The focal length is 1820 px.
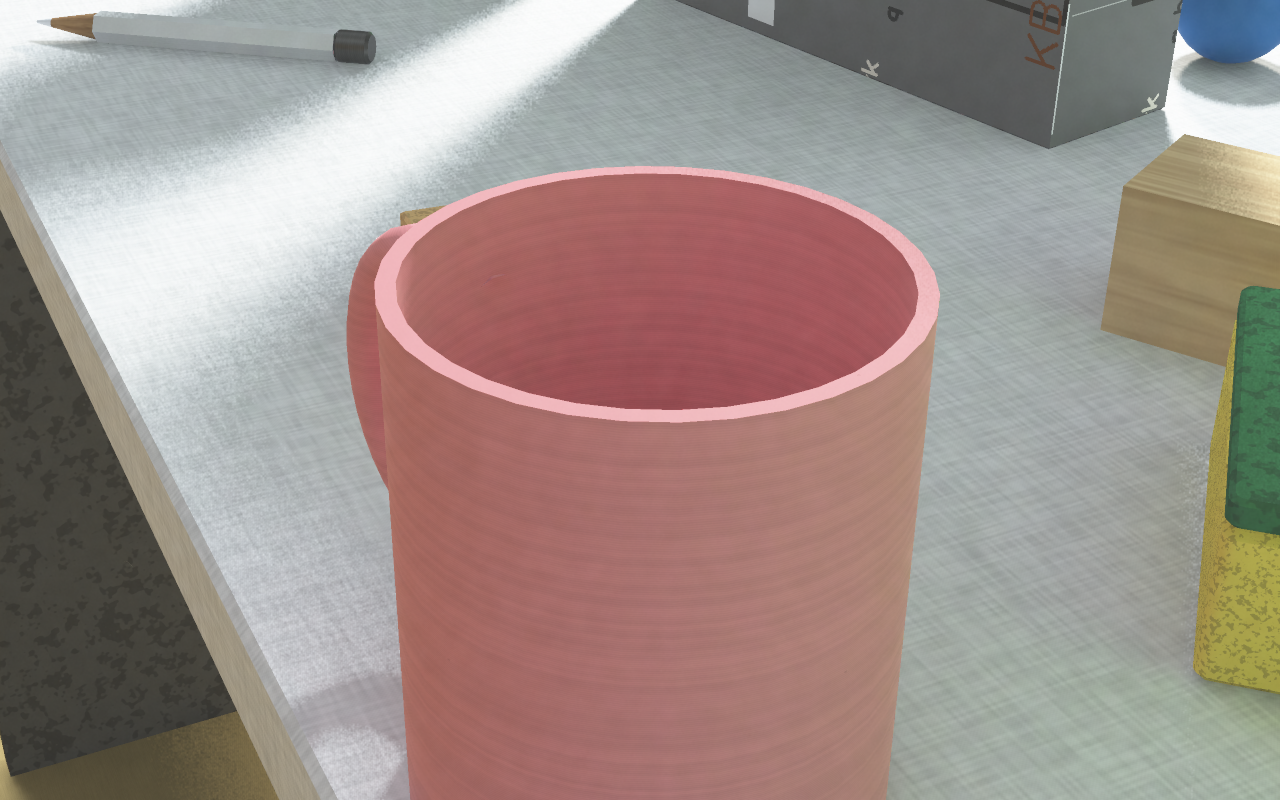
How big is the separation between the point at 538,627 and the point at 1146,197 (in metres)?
0.23

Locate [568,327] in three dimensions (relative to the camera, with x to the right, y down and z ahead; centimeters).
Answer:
(-1.2, -1.2, 30.3)

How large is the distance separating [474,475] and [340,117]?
338 millimetres

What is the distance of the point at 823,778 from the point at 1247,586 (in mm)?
93

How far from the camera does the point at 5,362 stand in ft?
3.63

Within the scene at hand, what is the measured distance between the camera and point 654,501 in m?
0.23

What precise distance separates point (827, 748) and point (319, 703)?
10.0 centimetres

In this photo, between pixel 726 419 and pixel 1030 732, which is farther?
pixel 1030 732

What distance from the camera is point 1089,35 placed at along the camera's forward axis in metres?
0.53

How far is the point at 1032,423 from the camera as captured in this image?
40.4 cm

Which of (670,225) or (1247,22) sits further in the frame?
(1247,22)

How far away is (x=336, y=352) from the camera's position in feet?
1.41

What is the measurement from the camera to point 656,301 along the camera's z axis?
0.30 meters

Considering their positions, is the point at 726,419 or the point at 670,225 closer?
the point at 726,419

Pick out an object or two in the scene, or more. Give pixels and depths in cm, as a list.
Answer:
- mug (647, 528): 23.4 cm

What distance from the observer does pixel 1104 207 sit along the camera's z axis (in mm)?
504

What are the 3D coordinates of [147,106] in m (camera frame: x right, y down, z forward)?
(-0.152, -0.091, 0.561)

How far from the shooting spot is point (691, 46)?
24.17 inches
